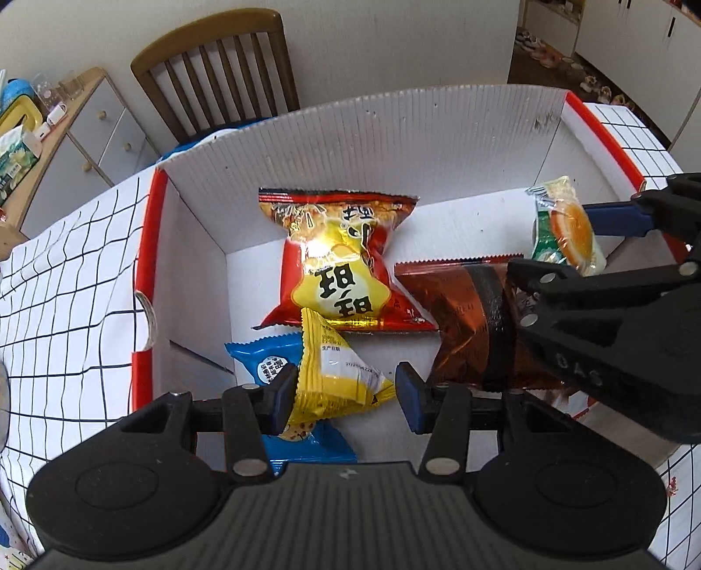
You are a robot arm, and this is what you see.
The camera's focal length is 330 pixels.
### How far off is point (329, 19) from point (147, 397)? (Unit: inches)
38.3

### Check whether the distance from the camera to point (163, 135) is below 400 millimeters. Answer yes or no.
no

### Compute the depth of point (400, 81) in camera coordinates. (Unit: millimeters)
905

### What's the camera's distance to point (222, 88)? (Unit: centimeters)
77.1

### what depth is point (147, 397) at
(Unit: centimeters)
11.2

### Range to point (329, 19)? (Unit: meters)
0.672

